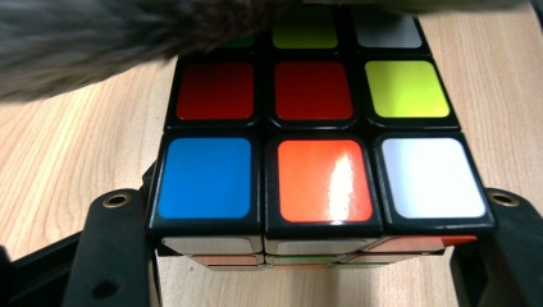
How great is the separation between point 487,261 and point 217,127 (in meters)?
0.069

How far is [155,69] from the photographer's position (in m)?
0.196

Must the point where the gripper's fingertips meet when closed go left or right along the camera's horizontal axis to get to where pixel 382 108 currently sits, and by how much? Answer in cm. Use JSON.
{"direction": "right", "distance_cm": 1.8}

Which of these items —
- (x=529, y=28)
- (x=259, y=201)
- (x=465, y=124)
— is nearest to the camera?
(x=259, y=201)

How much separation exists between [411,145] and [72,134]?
199 mm

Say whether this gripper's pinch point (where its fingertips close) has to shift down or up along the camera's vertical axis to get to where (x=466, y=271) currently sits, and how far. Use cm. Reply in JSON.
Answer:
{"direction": "down", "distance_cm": 2.8}

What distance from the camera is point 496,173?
146mm

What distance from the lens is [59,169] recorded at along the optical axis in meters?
0.169

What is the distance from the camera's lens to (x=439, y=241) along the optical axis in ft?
0.206

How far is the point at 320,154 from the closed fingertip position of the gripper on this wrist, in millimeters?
46

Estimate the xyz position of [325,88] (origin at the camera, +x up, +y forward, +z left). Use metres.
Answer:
(0.017, 0.074, -0.014)

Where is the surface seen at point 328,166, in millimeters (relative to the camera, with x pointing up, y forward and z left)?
(-3, 64, -13)

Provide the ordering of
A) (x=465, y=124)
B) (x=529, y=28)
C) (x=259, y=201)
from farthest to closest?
(x=529, y=28)
(x=465, y=124)
(x=259, y=201)

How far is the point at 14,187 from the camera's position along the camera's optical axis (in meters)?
0.167

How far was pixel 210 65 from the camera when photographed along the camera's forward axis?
77 millimetres

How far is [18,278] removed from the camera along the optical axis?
63mm

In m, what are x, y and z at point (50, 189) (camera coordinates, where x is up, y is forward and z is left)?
(-0.022, 0.164, 0.132)

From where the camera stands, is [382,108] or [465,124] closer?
[382,108]

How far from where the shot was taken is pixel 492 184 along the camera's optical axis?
0.143m

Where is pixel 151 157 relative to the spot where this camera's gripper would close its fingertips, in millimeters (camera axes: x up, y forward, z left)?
(-1, 56, 82)

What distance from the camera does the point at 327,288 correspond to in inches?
5.11

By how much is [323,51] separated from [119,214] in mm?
70

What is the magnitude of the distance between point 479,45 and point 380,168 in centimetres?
18.1

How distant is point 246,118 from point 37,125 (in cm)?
18.9

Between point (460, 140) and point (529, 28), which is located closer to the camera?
point (460, 140)

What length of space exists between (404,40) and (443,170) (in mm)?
41

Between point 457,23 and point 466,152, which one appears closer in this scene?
point 466,152
